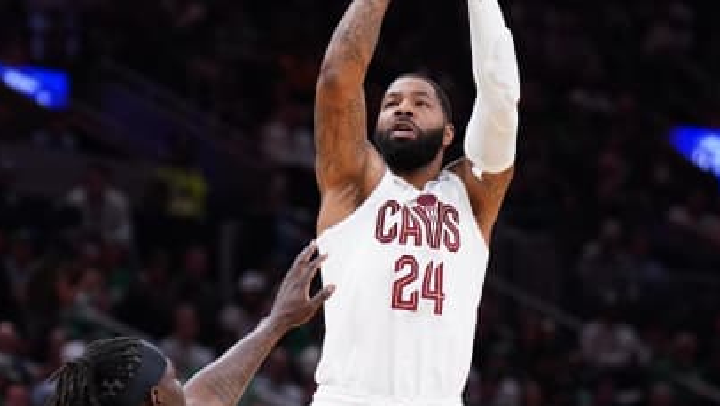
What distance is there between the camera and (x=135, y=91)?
20960 mm

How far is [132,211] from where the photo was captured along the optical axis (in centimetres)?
1715

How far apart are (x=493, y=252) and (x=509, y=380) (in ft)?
9.83

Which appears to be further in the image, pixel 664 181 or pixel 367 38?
pixel 664 181

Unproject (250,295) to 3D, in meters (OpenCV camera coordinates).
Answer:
(-0.88, 0.75, 15.78)

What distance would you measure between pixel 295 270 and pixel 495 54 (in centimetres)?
103

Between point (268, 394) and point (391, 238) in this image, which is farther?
point (268, 394)

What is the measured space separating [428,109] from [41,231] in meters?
9.97

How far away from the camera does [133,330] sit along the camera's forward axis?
1463 cm

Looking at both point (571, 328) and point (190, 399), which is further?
point (571, 328)

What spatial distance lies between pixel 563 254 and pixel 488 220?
13.2 m

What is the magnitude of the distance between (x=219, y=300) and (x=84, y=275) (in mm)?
1236

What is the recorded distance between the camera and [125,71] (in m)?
21.1

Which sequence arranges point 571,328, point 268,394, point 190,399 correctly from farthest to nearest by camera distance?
point 571,328
point 268,394
point 190,399

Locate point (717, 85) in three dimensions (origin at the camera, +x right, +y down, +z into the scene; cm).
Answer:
(489, -160, 2652)

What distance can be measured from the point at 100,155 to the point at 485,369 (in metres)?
5.29

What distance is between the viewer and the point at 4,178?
16.9 m

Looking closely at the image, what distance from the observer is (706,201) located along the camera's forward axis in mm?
23049

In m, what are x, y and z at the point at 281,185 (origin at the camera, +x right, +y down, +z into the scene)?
(-0.74, -0.17, 18.42)

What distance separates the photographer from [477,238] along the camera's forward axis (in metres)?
6.58

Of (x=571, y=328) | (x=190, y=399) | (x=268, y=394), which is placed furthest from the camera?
(x=571, y=328)

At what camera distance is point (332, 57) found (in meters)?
6.38

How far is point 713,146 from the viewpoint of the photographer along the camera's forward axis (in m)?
25.6
